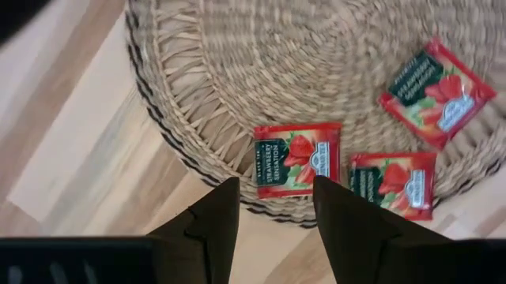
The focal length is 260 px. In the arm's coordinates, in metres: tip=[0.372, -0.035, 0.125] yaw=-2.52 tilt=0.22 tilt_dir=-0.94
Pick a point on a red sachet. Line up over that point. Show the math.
Red sachet: pixel (298, 158)
Going straight down, the gripper lands at: (266, 148)
Gap right in the picture ≈ 0.028 m
Gap up in the picture ≈ -0.009 m
Picture right, in the arm's axes = (cos(yaw), sin(yaw)) = (cos(-2.52), sin(-2.52)) = (-0.813, -0.582)
Picture up, in the arm's axes = (-sin(yaw), cos(yaw)) = (0.582, -0.813)
Move = gap right · picture right + gap up · picture up = 0.028 · (-0.813, -0.582) + (-0.009) · (0.582, -0.813) = (-0.028, -0.009) m
Target = tip + move = (0.372, -0.035) + (-0.028, -0.009) = (0.344, -0.044) m
Distance to move = √((-0.028)² + (-0.009)²) = 0.029 m
Already lined up (within 0.02 m)? 0.029 ≥ 0.02, so no
